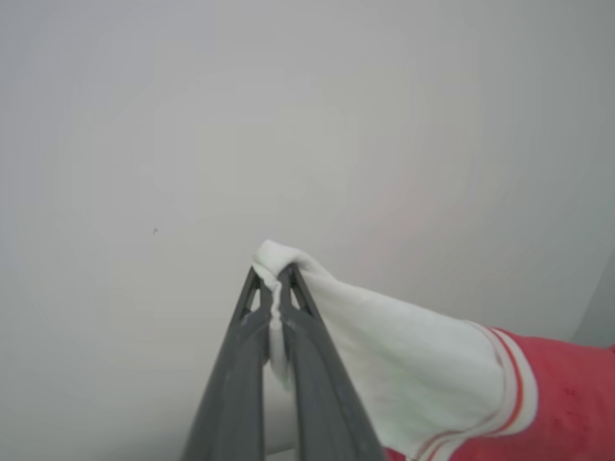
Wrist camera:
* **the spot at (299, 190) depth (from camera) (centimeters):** 38
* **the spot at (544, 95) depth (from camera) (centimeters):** 41
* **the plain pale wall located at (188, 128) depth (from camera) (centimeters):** 34
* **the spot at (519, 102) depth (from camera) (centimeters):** 40
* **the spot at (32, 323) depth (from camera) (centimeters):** 38
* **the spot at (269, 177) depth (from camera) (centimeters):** 37
